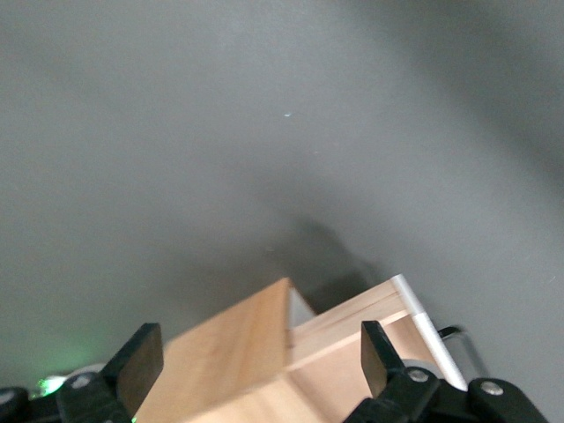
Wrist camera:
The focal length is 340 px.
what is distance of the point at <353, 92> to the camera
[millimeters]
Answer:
About 451 millimeters.
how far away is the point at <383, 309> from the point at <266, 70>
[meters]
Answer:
About 0.33 meters.
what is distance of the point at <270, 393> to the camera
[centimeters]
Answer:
About 37 centimeters.
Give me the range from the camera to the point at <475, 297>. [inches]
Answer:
About 22 inches.
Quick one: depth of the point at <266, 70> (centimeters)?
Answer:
About 45 centimeters.
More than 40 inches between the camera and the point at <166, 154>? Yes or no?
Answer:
No.
